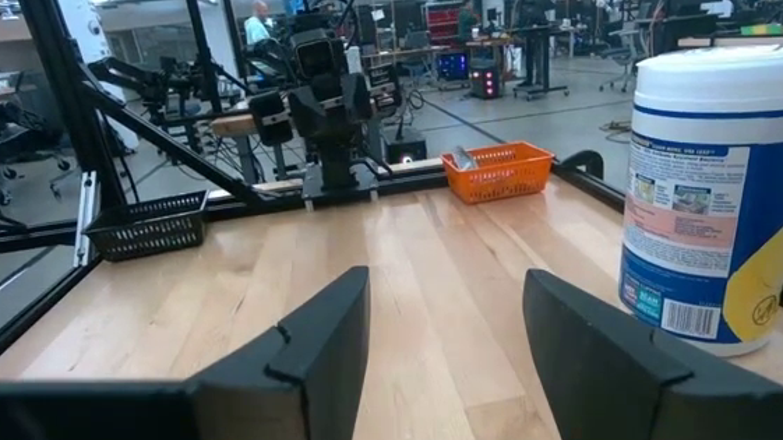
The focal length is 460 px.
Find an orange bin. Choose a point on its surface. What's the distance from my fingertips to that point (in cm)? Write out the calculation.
Where the fingertips would meet: pixel (447, 299), depth ~ 10.9 cm
Orange bin: pixel (510, 173), depth ~ 67.0 cm
Ahead = object depth - fingertip depth = 67.0 - 10.9 = 56.1 cm
Right of the fingertips ~ 14.6 cm
Down from the fingertips ~ -9.0 cm
Total distance = sqrt(ahead**2 + right**2 + down**2) = sqrt(56.1**2 + 14.6**2 + (-9.0)**2) = 58.7 cm
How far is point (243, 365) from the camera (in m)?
0.062
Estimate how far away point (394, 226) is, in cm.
63.1
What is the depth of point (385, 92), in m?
0.594
